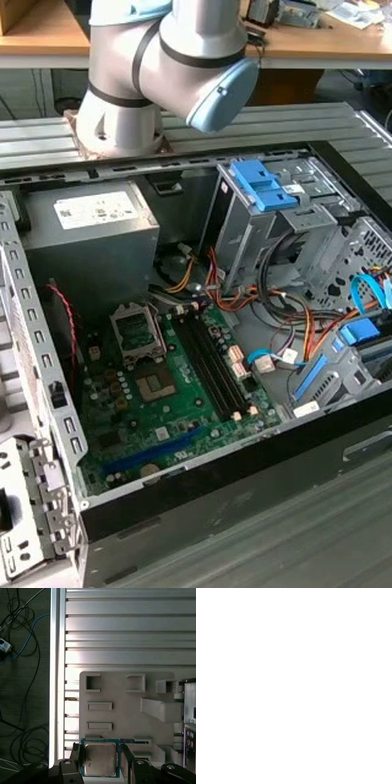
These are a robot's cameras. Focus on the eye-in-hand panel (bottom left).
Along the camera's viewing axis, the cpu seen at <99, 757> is 15.1 centimetres out.
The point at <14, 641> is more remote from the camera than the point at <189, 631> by 84.1 centimetres.
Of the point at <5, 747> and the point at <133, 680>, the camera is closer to the point at <133, 680>.
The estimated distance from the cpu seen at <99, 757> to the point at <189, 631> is 37.4 centimetres.
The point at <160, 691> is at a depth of 36.0 centimetres.
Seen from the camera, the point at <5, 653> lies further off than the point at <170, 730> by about 83.0 centimetres.
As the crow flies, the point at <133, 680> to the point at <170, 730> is 14.3 centimetres.
